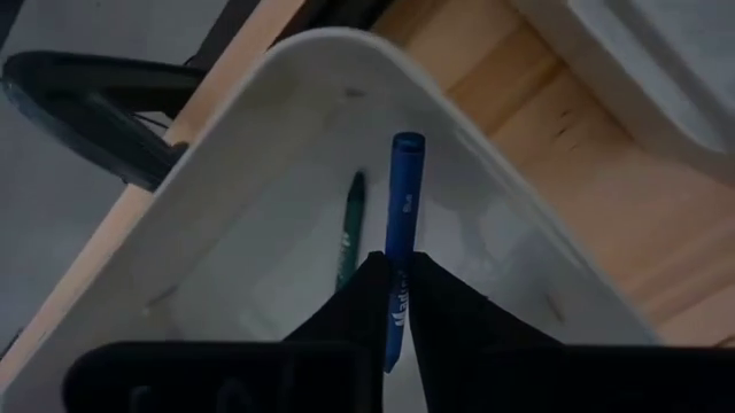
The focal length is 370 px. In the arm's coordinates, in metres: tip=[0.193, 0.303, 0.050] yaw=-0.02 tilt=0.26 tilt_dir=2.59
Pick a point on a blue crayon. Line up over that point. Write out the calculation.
Blue crayon: pixel (404, 196)
Going straight down, the gripper lands at: (423, 223)
Offset right in the image ≈ 0.001 m
Offset up in the image ≈ 0.026 m
Image right, in the arm's axes = (cos(yaw), sin(yaw)) = (cos(-0.02), sin(-0.02)) = (1.000, -0.020)
Image up, in the arm's axes = (-sin(yaw), cos(yaw)) = (0.020, 1.000)
Move = offset right × image right + offset up × image up = 0.001 × (1.000, -0.020) + 0.026 × (0.020, 1.000) = (0.002, 0.026) m
Goal = tip + move = (0.193, 0.303) + (0.002, 0.026) = (0.195, 0.329) m
Length of the move = √(0.002² + 0.026²) = 0.026 m
Lined up to begin with (within 0.02 m)? 0.026 ≥ 0.02, so no
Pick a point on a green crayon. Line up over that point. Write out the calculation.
Green crayon: pixel (349, 230)
Going straight down, the gripper lands at: (423, 223)
Offset right in the image ≈ -0.034 m
Offset up in the image ≈ -0.004 m
Image right, in the arm's axes = (cos(yaw), sin(yaw)) = (cos(-0.02), sin(-0.02)) = (1.000, -0.020)
Image up, in the arm's axes = (-sin(yaw), cos(yaw)) = (0.020, 1.000)
Move = offset right × image right + offset up × image up = -0.034 × (1.000, -0.020) + (-0.004) × (0.020, 1.000) = (-0.034, -0.003) m
Goal = tip + move = (0.193, 0.303) + (-0.034, -0.003) = (0.159, 0.300) m
Length of the move = √((-0.034)² + (-0.003)²) = 0.034 m
Lined up to begin with (within 0.02 m)? 0.034 ≥ 0.02, so no
